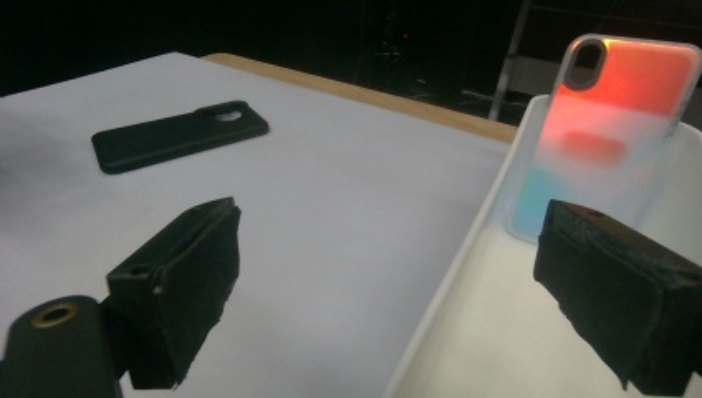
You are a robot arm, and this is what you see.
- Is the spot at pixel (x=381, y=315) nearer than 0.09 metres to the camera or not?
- no
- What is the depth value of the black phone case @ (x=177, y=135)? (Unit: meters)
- 0.366 metres
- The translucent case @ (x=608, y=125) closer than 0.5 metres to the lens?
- yes
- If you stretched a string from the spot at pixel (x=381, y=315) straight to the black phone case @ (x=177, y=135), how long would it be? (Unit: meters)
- 0.279 metres
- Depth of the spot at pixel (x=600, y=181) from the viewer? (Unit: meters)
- 0.256 metres
